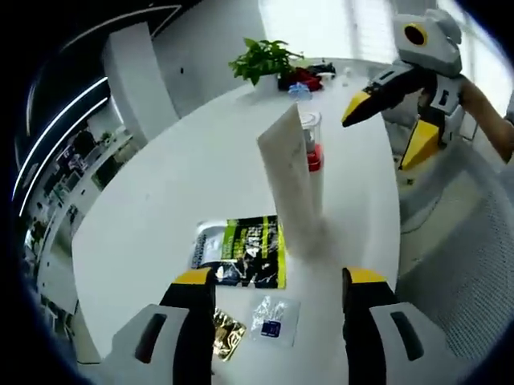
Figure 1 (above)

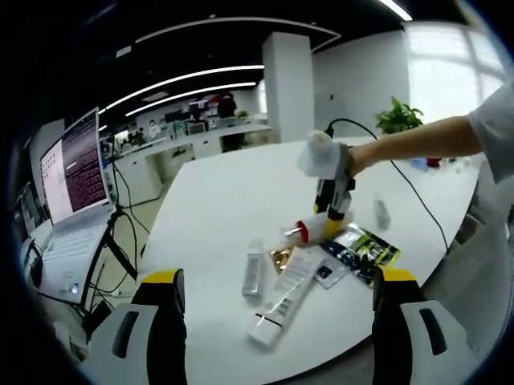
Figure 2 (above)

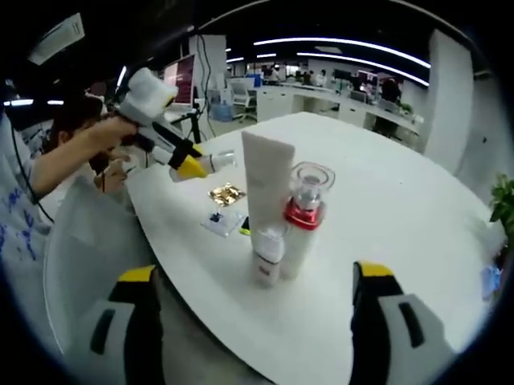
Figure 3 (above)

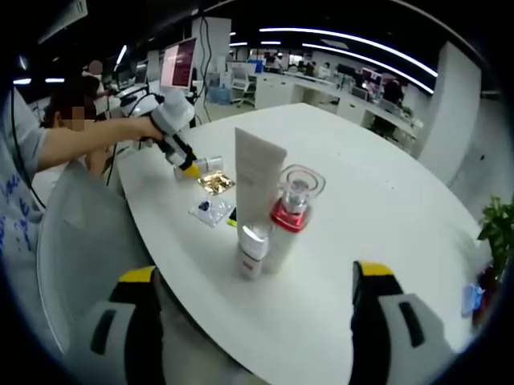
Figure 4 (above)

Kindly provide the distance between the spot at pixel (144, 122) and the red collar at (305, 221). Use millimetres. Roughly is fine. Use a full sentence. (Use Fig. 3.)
Measured point to point, the spot at pixel (144, 122) and the red collar at (305, 221) are 242 mm apart.
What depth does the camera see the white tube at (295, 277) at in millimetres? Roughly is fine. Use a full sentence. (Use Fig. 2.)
The camera sees the white tube at (295, 277) at a depth of 243 mm.
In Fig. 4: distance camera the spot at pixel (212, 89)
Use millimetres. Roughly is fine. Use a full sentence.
The camera depth at the spot at pixel (212, 89) is 3061 mm.
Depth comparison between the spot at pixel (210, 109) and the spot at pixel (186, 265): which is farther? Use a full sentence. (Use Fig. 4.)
Measured from the camera, the farther of the spot at pixel (210, 109) and the spot at pixel (186, 265) is the spot at pixel (210, 109).
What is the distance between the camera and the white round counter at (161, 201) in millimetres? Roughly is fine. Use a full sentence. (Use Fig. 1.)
The distance between the lens and the white round counter at (161, 201) is 369 mm.
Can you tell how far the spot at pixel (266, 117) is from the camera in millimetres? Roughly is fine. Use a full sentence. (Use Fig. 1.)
The camera is separated from the spot at pixel (266, 117) by 577 mm.
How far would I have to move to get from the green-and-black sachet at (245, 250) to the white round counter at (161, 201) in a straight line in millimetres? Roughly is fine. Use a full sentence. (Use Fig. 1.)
The distance separating the green-and-black sachet at (245, 250) and the white round counter at (161, 201) is roughly 287 mm.
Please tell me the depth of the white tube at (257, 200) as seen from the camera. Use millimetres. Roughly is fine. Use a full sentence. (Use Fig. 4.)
Relative to the camera, the white tube at (257, 200) sits at a depth of 173 mm.
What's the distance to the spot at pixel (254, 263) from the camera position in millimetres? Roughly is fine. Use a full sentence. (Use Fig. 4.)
As far as I can tell, the spot at pixel (254, 263) is 176 mm from the camera.
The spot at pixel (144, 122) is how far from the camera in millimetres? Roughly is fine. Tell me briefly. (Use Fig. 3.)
The spot at pixel (144, 122) sits 187 mm from the camera.
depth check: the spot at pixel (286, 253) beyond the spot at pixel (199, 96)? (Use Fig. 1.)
No
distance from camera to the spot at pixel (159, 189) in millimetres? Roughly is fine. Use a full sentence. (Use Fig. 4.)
The camera sees the spot at pixel (159, 189) at a depth of 349 mm.
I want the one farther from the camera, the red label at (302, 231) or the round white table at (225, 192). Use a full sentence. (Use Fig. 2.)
Looking at the red label at (302, 231) and the round white table at (225, 192), the one further back is the round white table.
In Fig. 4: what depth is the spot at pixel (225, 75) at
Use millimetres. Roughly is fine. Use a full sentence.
In camera coordinates, the spot at pixel (225, 75) has a depth of 2940 mm.
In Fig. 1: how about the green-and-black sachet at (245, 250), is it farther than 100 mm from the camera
Yes
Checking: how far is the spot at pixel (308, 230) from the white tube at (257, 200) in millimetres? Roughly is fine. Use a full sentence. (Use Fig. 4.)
A string stretched from the spot at pixel (308, 230) to the white tube at (257, 200) would measure 168 mm.
